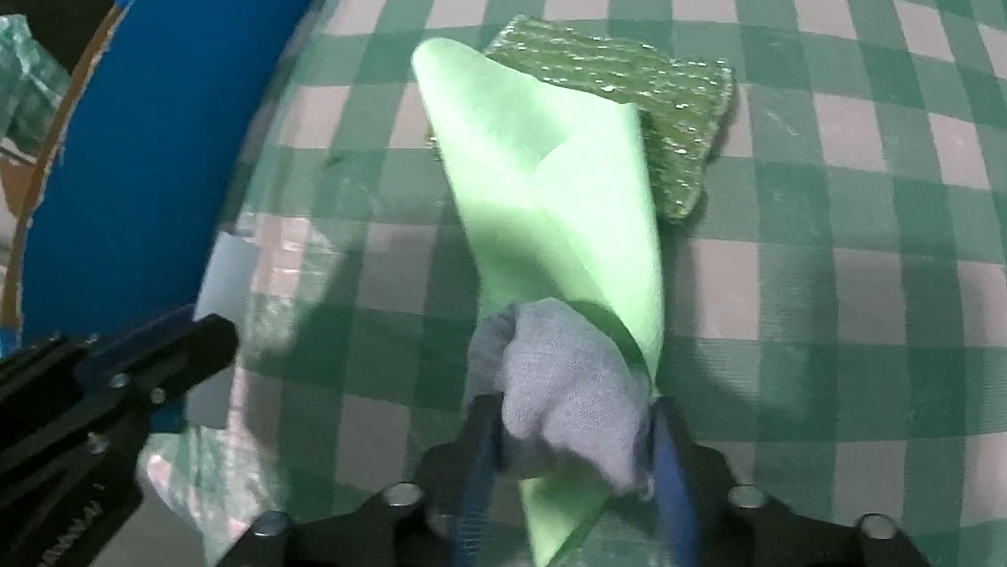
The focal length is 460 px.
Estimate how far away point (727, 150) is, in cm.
16.3
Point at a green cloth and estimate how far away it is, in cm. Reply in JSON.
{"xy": [547, 187], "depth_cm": 13.8}
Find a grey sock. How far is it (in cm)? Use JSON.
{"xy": [569, 402], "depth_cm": 11.0}
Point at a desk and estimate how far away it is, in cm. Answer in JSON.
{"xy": [888, 261], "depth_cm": 14.4}
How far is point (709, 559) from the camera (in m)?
0.07
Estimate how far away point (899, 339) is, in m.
0.14
